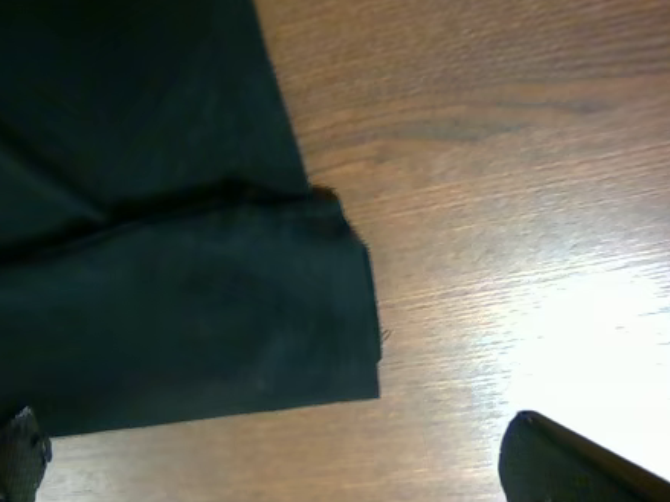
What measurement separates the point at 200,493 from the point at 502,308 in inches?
8.17

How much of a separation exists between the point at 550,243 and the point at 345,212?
0.323ft

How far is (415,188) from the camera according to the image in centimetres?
24.5

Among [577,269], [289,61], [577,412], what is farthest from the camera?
[577,412]

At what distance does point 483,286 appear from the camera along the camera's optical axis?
0.26 meters

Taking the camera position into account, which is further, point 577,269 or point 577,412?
point 577,412

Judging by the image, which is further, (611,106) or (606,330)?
(606,330)

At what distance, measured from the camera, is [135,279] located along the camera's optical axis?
0.845 feet

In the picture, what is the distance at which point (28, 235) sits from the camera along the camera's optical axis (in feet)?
0.83

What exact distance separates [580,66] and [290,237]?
0.15 metres

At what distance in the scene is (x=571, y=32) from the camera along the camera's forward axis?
227mm

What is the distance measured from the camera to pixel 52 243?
25.3 cm

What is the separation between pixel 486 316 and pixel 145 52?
212 millimetres

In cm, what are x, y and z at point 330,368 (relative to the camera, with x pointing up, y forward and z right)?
(-6.4, 27.0, -0.3)

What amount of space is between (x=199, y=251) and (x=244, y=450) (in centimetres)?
12.3

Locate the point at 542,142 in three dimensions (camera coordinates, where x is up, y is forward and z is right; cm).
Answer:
(4.9, 23.9, 9.4)

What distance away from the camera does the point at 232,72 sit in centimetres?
23.0

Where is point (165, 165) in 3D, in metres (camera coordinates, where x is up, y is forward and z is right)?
(0.043, 0.241, -0.086)

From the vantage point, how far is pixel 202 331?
0.27 metres

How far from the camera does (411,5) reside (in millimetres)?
224

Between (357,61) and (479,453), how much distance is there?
0.712ft

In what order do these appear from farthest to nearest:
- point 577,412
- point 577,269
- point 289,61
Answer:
point 577,412 → point 577,269 → point 289,61
